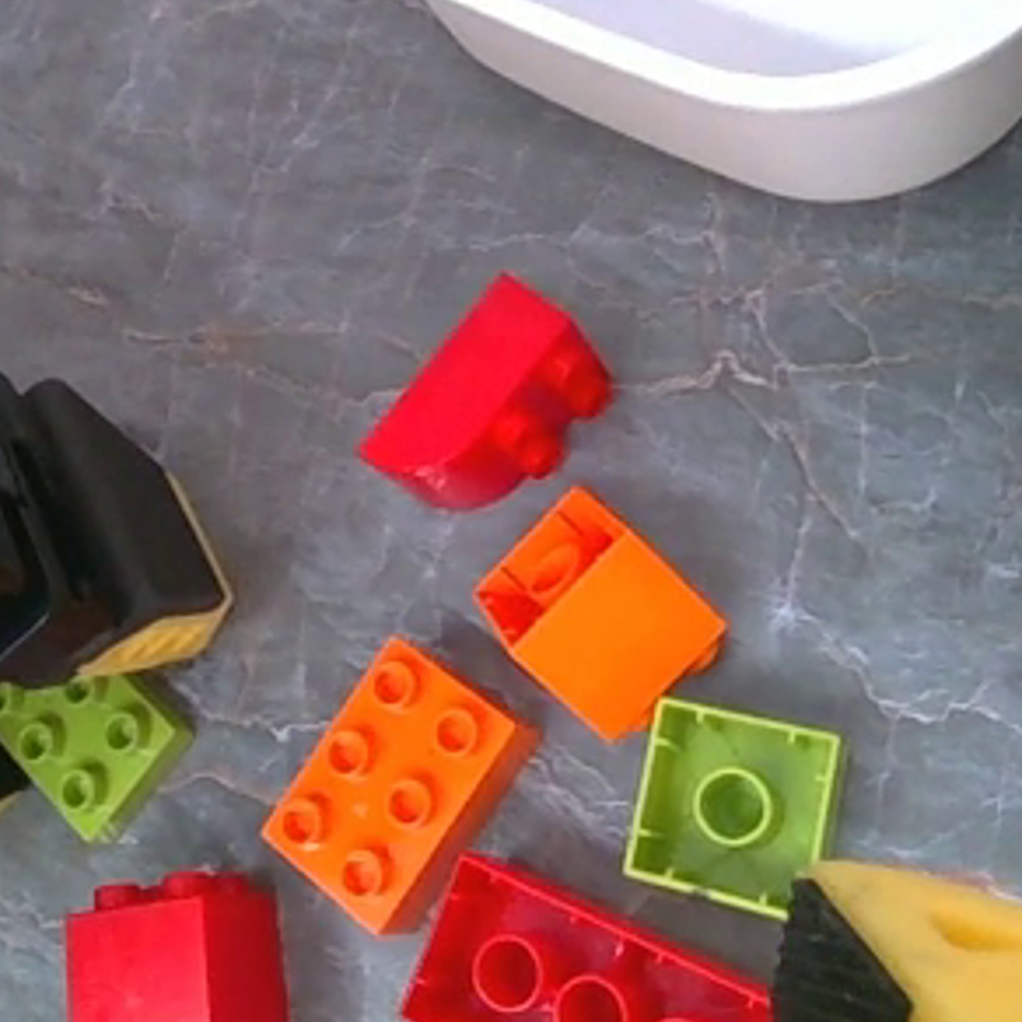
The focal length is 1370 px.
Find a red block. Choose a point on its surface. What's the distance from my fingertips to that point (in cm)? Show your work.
Where the fingertips would meet: pixel (366, 926), depth ≈ 9.3 cm
Red block: pixel (173, 992), depth ≈ 25.4 cm
Ahead = object depth − fingertip depth = 25.4 − 9.3 = 16.1 cm
Right of the fingertips ≈ -3.5 cm
Down from the fingertips ≈ 7.3 cm
Straight-line distance = √(ahead² + right² + down²) = √(16.1² + (-3.5)² + 7.3²) = 18.0 cm
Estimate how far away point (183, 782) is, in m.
0.302
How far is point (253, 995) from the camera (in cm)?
26.5
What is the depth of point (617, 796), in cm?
26.4
